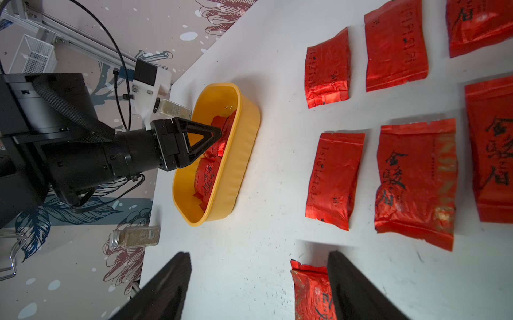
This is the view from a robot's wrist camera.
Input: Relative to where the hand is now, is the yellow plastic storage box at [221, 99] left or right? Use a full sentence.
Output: The lateral correction needed for the yellow plastic storage box is to the left.
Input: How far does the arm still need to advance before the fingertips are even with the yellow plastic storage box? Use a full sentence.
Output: In the gripper's forward direction, the gap from the tips to the yellow plastic storage box measures 34.5cm.
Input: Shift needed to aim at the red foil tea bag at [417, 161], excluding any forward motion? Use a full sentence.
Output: In the wrist camera view, aligning the jaws with the red foil tea bag at [417, 161] takes a move of 13.8cm right and 1.6cm up.
